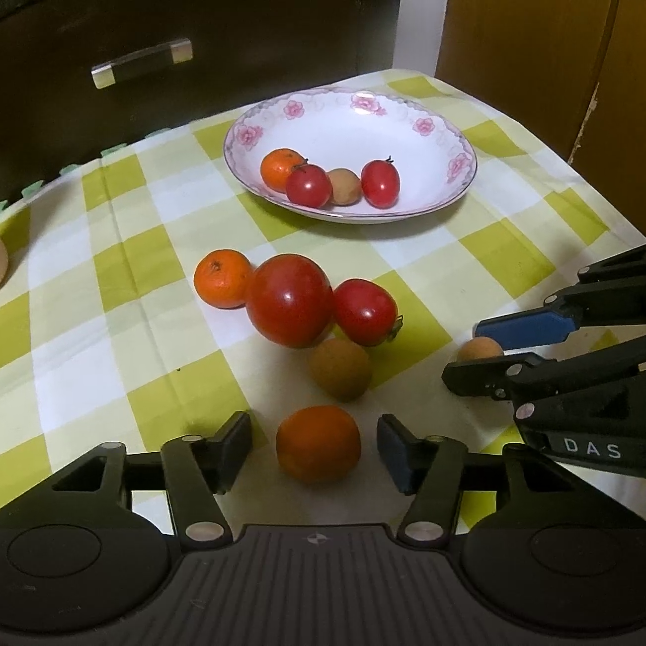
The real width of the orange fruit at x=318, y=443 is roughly 3.2 centimetres.
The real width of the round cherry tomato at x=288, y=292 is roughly 4.0 centimetres.
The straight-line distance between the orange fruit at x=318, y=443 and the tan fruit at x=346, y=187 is 16.0 centimetres.
